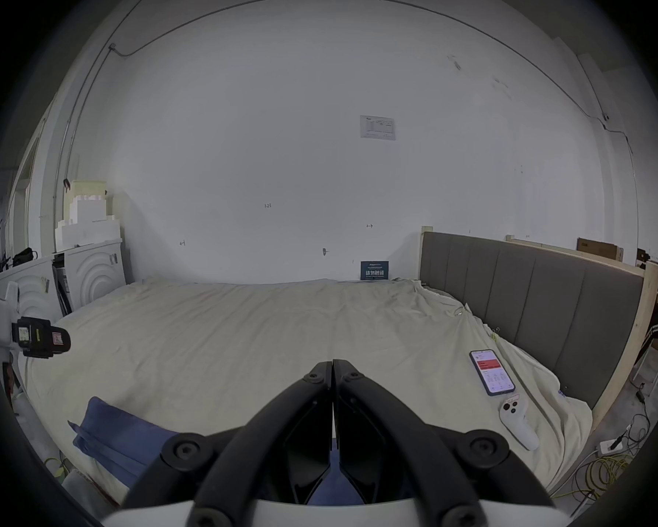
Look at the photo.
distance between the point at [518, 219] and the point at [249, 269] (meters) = 2.08
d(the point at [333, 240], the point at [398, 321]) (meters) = 0.69
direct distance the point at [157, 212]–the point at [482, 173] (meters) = 2.37
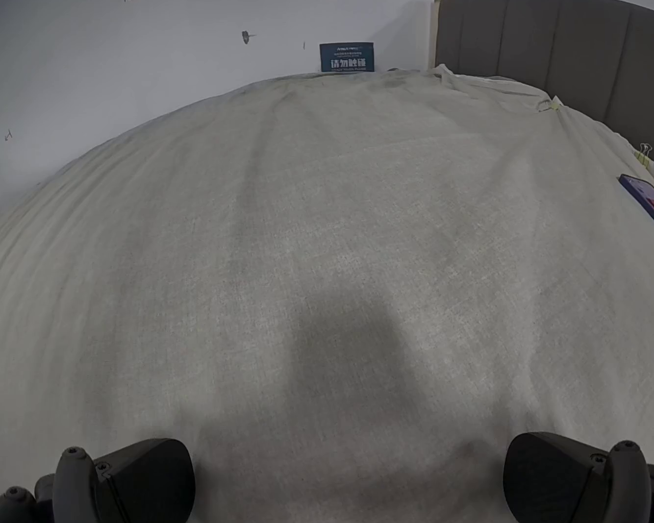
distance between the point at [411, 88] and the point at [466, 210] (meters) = 0.38
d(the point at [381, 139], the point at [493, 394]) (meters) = 0.21
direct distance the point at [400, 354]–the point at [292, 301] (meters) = 0.05
